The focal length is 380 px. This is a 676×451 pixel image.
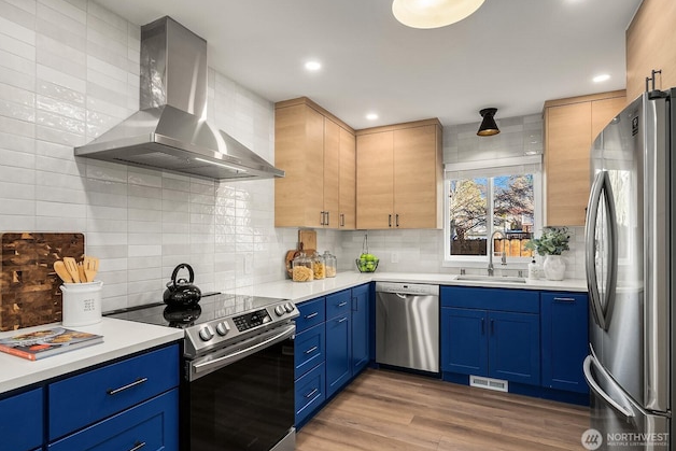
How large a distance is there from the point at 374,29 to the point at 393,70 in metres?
0.58

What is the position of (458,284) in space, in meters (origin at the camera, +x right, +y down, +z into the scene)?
(1.07, 0.53, 3.37)

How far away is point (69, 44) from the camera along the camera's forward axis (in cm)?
190

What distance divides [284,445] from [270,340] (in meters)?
0.66

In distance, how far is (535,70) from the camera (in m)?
2.77

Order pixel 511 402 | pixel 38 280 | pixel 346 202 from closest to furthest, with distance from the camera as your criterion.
pixel 38 280, pixel 511 402, pixel 346 202

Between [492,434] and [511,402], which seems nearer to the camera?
[492,434]

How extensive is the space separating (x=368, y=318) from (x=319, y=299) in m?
1.07

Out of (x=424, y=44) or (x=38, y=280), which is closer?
(x=38, y=280)

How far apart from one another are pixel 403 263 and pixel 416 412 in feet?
5.87

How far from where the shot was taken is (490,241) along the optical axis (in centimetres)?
400

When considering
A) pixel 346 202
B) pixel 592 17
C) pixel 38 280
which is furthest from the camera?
pixel 346 202

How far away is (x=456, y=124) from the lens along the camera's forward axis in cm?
414

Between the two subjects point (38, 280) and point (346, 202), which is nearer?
point (38, 280)

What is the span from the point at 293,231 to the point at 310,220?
425 mm

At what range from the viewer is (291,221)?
10.9ft

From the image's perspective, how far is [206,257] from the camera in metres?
2.69

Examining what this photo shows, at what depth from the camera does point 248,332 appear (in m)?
1.96

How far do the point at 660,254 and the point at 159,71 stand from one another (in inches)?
98.9

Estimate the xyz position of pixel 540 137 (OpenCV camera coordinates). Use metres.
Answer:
(2.00, -0.87, 3.75)

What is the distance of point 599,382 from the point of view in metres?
1.77

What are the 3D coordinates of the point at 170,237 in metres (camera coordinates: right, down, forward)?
(-1.07, 0.08, 2.42)

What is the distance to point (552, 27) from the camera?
2.20 metres
